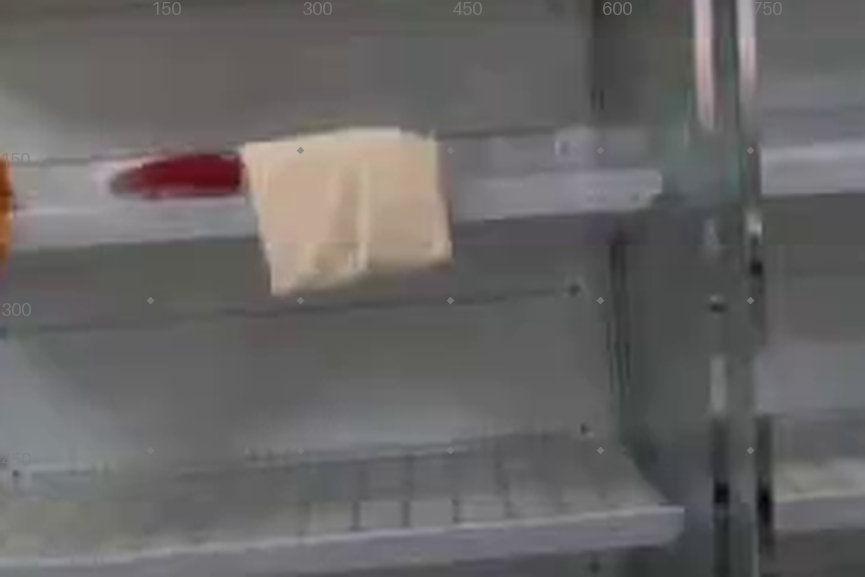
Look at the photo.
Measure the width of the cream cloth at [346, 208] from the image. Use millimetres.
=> Roughly 194 millimeters.
